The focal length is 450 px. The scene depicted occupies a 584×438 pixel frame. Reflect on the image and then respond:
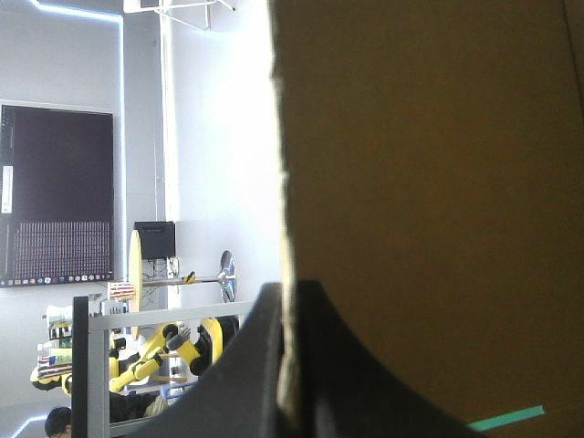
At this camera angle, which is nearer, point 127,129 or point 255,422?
point 255,422

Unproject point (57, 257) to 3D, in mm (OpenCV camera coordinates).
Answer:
(-2031, 541, 4018)

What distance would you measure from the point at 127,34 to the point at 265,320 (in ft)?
16.33

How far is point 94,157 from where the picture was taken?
13.971ft

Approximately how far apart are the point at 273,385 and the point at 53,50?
4.93 metres

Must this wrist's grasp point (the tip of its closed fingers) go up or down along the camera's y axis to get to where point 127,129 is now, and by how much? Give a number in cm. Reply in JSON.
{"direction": "up", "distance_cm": 68.6}

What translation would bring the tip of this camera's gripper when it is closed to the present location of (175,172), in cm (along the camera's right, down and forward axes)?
(-112.6, -27.7, 439.1)

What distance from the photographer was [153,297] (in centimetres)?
400.9

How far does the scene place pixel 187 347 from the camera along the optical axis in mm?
3191

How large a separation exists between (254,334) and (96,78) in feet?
15.72

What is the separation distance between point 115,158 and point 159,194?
1.737ft

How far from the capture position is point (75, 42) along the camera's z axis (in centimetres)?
433.6

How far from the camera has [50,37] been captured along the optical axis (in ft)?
13.99

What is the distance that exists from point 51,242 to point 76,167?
0.71 metres

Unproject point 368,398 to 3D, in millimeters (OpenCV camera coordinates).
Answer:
(12, 30, 67)

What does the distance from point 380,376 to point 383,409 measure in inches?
0.40

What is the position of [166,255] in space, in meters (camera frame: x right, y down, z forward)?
(-1.142, 0.550, 4.245)

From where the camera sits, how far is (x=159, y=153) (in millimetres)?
4465

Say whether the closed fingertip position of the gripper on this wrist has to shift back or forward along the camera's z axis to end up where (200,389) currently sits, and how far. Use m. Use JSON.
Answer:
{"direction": "back", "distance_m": 0.049}

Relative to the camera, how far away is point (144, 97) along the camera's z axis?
4493 millimetres

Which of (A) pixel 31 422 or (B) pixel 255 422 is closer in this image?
(B) pixel 255 422

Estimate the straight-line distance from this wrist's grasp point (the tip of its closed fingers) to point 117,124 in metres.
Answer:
4.62

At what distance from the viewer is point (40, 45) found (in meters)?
4.23

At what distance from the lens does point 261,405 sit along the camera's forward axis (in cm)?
6.5

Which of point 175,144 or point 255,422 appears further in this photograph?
point 175,144
